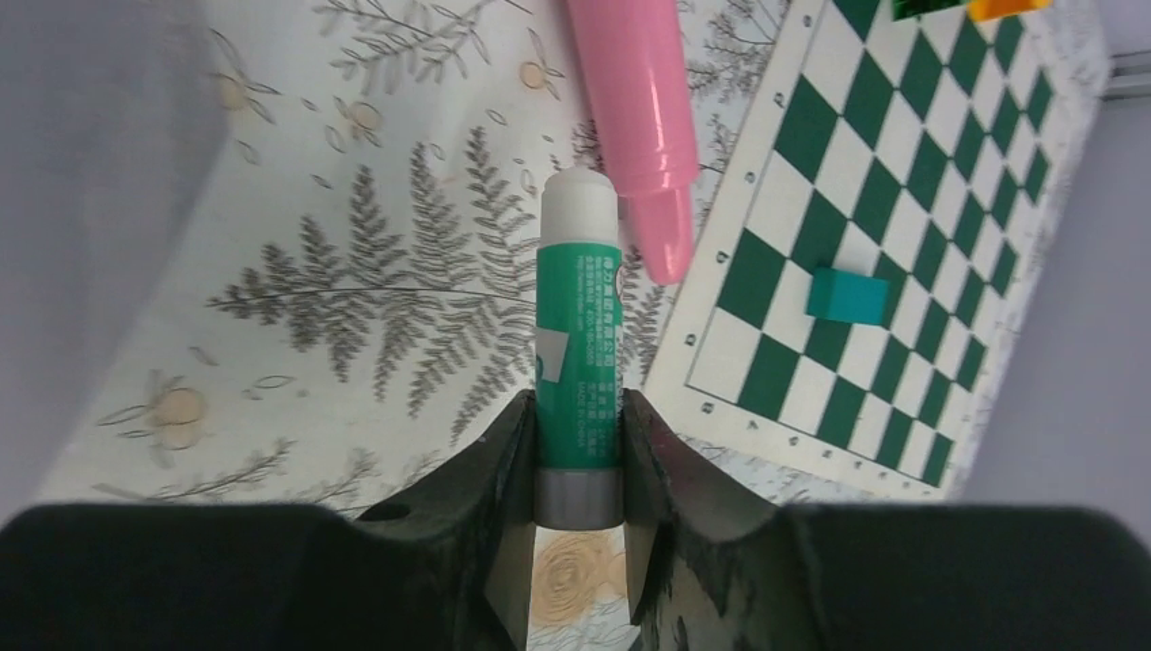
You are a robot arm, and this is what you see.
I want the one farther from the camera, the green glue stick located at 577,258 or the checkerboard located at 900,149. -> The checkerboard.
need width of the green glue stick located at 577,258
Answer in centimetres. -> Approx. 1.7 cm.
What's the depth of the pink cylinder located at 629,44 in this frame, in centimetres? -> Approx. 17.6 cm.
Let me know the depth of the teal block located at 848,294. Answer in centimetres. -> Approx. 29.2 cm.
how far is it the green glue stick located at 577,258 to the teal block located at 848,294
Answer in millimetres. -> Approx. 212 mm.
